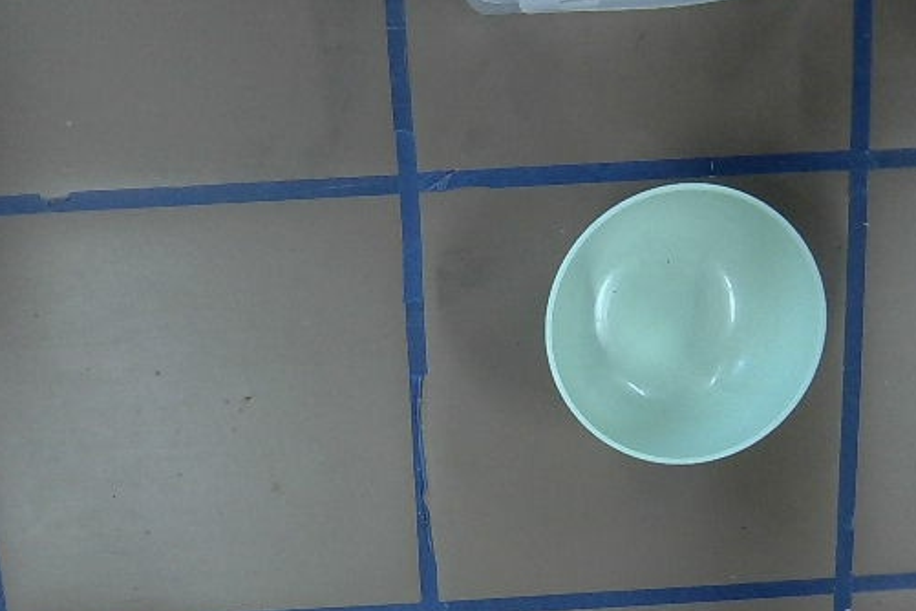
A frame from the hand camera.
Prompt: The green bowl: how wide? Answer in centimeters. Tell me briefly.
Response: 13.5 cm or so.

